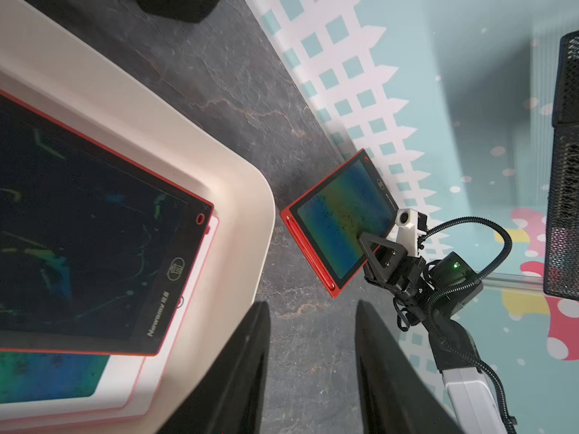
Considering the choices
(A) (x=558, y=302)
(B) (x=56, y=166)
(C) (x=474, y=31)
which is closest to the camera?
(B) (x=56, y=166)

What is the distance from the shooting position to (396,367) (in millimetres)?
63

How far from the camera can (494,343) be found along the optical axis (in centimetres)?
66.3

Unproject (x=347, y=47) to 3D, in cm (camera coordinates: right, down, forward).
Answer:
(9.2, -24.9, 37.2)

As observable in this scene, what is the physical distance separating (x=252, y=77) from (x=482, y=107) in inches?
14.56

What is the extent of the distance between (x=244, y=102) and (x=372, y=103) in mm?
225

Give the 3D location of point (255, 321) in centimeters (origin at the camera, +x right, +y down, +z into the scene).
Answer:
(-1.1, 3.3, 8.4)

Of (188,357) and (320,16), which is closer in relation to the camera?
(188,357)

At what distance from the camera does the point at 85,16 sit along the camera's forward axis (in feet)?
0.74

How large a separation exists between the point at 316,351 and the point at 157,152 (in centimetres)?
39.3

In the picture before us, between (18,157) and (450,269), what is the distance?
494 mm

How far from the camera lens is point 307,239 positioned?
357 millimetres

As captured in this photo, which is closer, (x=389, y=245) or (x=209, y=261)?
(x=209, y=261)

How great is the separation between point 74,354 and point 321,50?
1.504 feet

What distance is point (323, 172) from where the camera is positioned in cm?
51.1

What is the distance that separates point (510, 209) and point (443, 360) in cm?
34.1

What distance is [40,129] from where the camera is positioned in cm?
19.0

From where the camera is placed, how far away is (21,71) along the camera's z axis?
185 millimetres

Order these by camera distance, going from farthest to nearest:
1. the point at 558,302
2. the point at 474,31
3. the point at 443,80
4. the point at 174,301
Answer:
the point at 558,302
the point at 443,80
the point at 474,31
the point at 174,301

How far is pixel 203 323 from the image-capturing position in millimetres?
284

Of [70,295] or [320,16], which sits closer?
[70,295]

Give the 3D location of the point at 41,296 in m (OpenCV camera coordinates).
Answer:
(-0.178, 0.054, 0.188)

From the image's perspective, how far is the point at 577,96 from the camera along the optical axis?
8.52 inches
